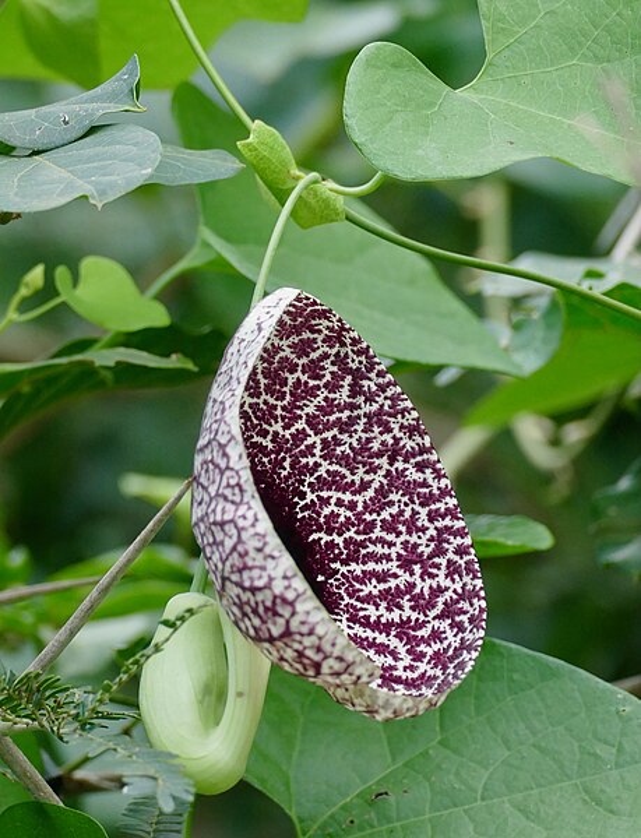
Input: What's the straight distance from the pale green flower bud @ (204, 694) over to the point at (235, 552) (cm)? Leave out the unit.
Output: 3.1
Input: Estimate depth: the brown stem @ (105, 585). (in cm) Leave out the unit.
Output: 33.1
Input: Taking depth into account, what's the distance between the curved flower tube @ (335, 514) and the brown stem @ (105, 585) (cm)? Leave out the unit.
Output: 5.6
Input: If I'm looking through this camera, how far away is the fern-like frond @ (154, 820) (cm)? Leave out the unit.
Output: 33.1
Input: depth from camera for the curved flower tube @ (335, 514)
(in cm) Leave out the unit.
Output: 36.9
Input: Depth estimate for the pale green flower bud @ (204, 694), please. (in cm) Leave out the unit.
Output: 33.2
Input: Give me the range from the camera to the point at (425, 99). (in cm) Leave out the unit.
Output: 37.1
